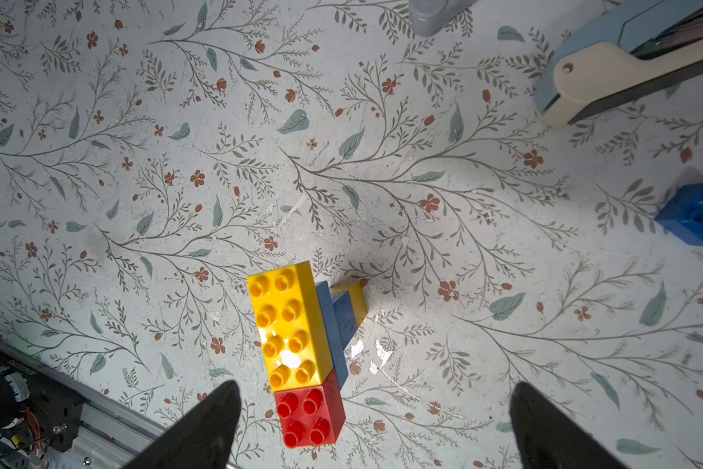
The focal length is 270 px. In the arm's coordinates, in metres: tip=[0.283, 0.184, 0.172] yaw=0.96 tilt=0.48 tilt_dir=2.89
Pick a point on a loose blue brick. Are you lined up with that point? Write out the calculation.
Loose blue brick: pixel (702, 219)
Spot straight below the gripper: (410, 296)
Offset right in the picture ≈ 0.207 m
Offset up in the picture ≈ 0.065 m
Picture right, in the arm's axes = (cos(yaw), sin(yaw)) = (cos(0.96), sin(0.96)) = (0.574, 0.819)
Picture up, in the arm's axes = (-sin(yaw), cos(yaw)) = (-0.819, 0.574)
Move = offset right · picture right + offset up · picture up = 0.207 · (0.574, 0.819) + 0.065 · (-0.819, 0.574) = (0.066, 0.207) m
New position = tip + move = (0.283, 0.184) + (0.066, 0.207) = (0.349, 0.391) m
Length of the move = √(0.066² + 0.207²) = 0.217 m
Lined up (within 0.02 m)? 0.217 ≥ 0.02, so no
